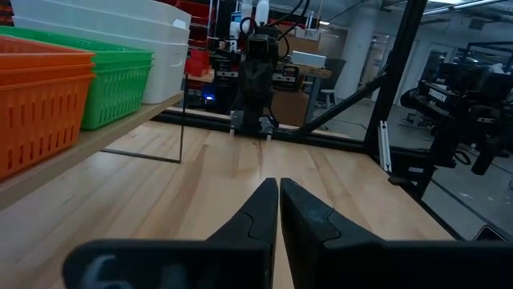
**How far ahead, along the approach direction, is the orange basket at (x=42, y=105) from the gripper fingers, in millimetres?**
62 millimetres ahead.

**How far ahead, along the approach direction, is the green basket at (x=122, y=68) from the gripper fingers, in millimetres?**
161 millimetres ahead.

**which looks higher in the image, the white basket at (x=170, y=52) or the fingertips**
The white basket at (x=170, y=52) is higher in the image.

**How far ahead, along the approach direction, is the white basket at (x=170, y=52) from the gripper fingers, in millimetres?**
288 millimetres ahead.

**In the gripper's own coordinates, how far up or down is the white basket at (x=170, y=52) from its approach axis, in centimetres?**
For the arm to point straight at the white basket at (x=170, y=52), its up/down shift in the gripper frame is 6 centimetres up.

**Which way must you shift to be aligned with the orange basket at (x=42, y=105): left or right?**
Left, no doubt.

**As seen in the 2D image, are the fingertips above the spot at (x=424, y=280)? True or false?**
True.

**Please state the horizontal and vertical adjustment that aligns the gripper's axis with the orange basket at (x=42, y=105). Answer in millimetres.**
Go 145 millimetres to the left and 25 millimetres up.

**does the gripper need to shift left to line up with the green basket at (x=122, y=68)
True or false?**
true

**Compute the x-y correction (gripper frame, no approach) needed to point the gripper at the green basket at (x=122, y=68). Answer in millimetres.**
To line the gripper up with the green basket at (x=122, y=68) in its own frame, it should move 141 millimetres to the left and 42 millimetres up.

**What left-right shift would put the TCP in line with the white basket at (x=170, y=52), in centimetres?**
13 centimetres to the left, approximately.

